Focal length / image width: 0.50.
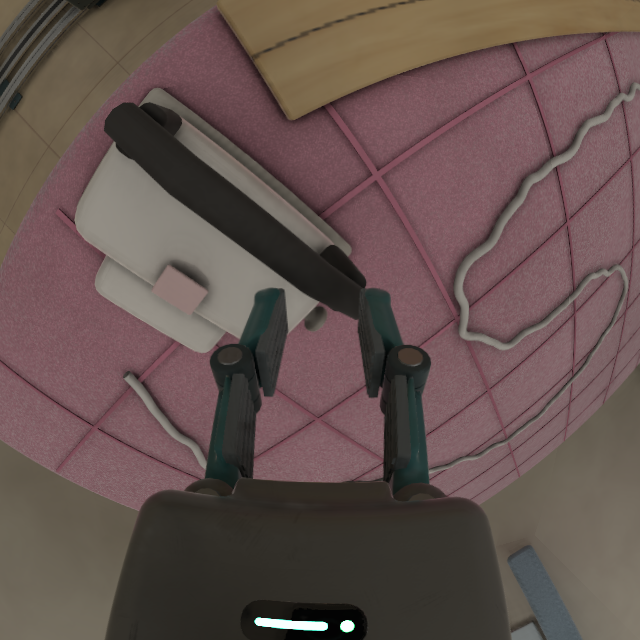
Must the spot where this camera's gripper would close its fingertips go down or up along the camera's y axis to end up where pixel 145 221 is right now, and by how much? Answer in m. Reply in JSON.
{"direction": "up", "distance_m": 0.070}

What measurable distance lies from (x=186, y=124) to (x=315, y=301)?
16.8cm

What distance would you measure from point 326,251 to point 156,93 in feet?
0.624

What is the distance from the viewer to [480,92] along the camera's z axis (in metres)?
0.245

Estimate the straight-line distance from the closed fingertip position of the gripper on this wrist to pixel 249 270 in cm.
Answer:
11.1

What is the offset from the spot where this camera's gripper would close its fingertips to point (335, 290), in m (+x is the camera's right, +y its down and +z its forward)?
(0.007, -0.018, 0.021)

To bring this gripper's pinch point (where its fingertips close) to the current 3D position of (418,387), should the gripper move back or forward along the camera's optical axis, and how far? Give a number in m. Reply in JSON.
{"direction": "back", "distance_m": 0.036}

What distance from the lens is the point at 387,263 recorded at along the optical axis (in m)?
0.335

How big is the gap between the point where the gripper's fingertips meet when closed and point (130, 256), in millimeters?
156

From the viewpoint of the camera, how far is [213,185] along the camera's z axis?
114 millimetres

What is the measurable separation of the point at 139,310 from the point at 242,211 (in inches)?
6.80

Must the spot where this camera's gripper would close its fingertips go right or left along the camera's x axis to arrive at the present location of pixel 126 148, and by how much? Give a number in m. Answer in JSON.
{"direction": "left", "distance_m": 0.085}

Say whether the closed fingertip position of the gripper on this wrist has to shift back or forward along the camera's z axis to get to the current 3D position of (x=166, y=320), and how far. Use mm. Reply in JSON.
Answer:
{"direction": "forward", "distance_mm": 115}

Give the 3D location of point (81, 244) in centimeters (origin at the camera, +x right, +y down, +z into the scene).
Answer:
(-22.9, -7.3, 23.9)

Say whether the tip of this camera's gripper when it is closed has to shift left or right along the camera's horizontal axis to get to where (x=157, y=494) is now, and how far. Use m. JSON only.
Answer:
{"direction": "left", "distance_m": 0.033}

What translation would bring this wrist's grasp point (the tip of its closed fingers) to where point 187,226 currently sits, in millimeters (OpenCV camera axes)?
(-91, -67, 60)

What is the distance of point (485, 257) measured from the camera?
0.363 meters

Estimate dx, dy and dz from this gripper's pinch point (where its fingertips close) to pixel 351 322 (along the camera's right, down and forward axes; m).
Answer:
(0.036, -0.001, 0.230)

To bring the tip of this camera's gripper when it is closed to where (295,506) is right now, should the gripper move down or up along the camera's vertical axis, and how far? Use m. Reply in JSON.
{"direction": "down", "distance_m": 0.031}

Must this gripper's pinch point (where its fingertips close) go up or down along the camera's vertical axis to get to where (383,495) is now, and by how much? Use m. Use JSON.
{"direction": "down", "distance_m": 0.031}
